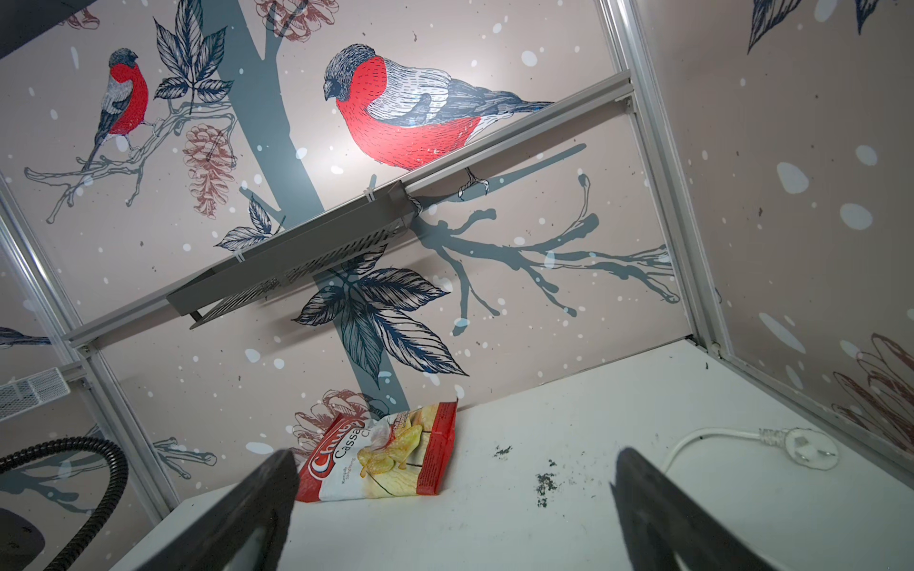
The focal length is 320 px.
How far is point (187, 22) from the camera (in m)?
0.603
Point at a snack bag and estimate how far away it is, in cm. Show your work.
Position in the image: (372, 458)
Edge pixels: (374, 420), (379, 497)
Size in the image = √((379 − 374)² + (497 − 420)²) = 77 px
True size ≈ 13.4 cm
Distance = focal length × true size ÷ size in the image = 320 × 13.4 ÷ 77 = 55.7 cm
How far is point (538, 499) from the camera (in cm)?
37.4
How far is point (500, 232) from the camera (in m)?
0.599
